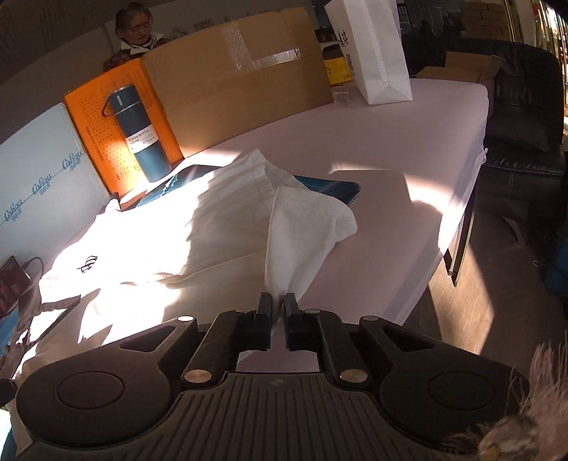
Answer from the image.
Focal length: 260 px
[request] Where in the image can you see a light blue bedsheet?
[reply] I don't see the light blue bedsheet anywhere in the frame.
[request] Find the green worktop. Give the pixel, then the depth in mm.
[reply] I can't see the green worktop here.
